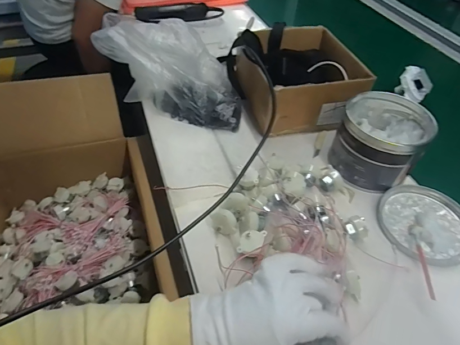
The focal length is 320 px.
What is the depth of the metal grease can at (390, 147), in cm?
49.1
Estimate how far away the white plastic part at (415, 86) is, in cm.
65.5
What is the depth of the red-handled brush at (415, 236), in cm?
41.2
